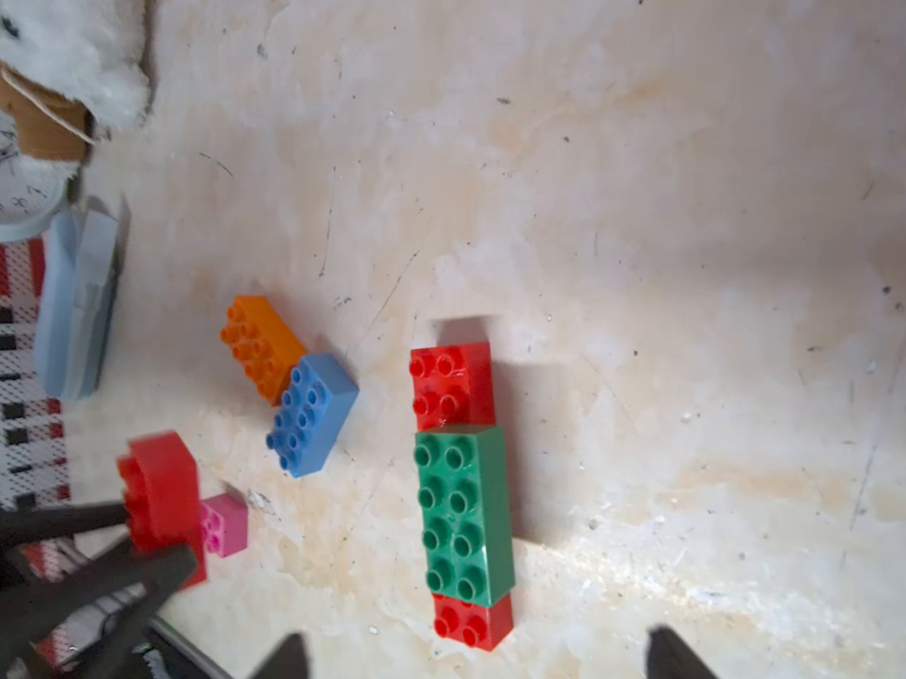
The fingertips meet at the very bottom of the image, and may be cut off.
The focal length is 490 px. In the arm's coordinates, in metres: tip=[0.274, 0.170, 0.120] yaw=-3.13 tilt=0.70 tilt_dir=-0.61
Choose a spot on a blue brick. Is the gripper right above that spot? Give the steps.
Blue brick: at (322, 392)
Where the gripper would land: (638, 509)
Error right in the picture ≈ -0.165 m
Error up in the picture ≈ 0.035 m
Picture right, in the arm's axes = (cos(yaw), sin(yaw)) = (cos(-3.13), sin(-3.13)) = (-1.000, -0.012)
Picture up, in the arm's axes = (-sin(yaw), cos(yaw)) = (0.012, -1.000)
Move = error right * picture right + error up * picture up = -0.165 * (-1.000, -0.012) + 0.035 * (0.012, -1.000) = (0.165, -0.033) m
Target = tip + move = (0.274, 0.170) + (0.165, -0.033) = (0.439, 0.137) m
Distance to move = sqrt(0.165^2 + (-0.033)^2) = 0.168 m
Lined up (within 0.02 m)? 0.168 >= 0.02, so no
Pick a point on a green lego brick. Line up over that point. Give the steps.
Green lego brick: at (461, 453)
Where the gripper would land: (638, 509)
Error right in the picture ≈ -0.056 m
Error up in the picture ≈ 0.021 m
Picture right, in the arm's axes = (cos(yaw), sin(yaw)) = (cos(-3.13), sin(-3.13)) = (-1.000, -0.012)
Picture up, in the arm's axes = (-sin(yaw), cos(yaw)) = (0.012, -1.000)
Move = error right * picture right + error up * picture up = -0.056 * (-1.000, -0.012) + 0.021 * (0.012, -1.000) = (0.056, -0.020) m
Target = tip + move = (0.274, 0.170) + (0.056, -0.020) = (0.330, 0.150) m
Distance to move = sqrt(0.056^2 + (-0.020)^2) = 0.059 m
Lined up before the move (within 0.02 m)? 0.059 >= 0.02, so no
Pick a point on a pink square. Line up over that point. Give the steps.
Pink square: at (225, 510)
Where the gripper would land: (638, 509)
Error right in the picture ≈ -0.292 m
Error up in the picture ≈ -0.054 m
Picture right, in the arm's axes = (cos(yaw), sin(yaw)) = (cos(-3.13), sin(-3.13)) = (-1.000, -0.012)
Picture up, in the arm's axes = (-sin(yaw), cos(yaw)) = (0.012, -1.000)
Move = error right * picture right + error up * picture up = -0.292 * (-1.000, -0.012) + (-0.054) * (0.012, -1.000) = (0.291, 0.058) m
Target = tip + move = (0.274, 0.170) + (0.291, 0.058) = (0.565, 0.228) m
Distance to move = sqrt(0.291^2 + 0.058^2) = 0.297 m
Lined up before the move (within 0.02 m)? 0.297 >= 0.02, so no
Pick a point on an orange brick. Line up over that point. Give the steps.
Orange brick: at (259, 338)
Where the gripper would land: (638, 509)
Error right in the picture ≈ -0.222 m
Error up in the picture ≈ 0.063 m
Picture right, in the arm's axes = (cos(yaw), sin(yaw)) = (cos(-3.13), sin(-3.13)) = (-1.000, -0.012)
Picture up, in the arm's axes = (-sin(yaw), cos(yaw)) = (0.012, -1.000)
Move = error right * picture right + error up * picture up = -0.222 * (-1.000, -0.012) + 0.063 * (0.012, -1.000) = (0.223, -0.060) m
Target = tip + move = (0.274, 0.170) + (0.223, -0.060) = (0.497, 0.110) m
Distance to move = sqrt(0.223^2 + (-0.060)^2) = 0.231 m
Lined up before the move (within 0.02 m)? 0.231 >= 0.02, so no
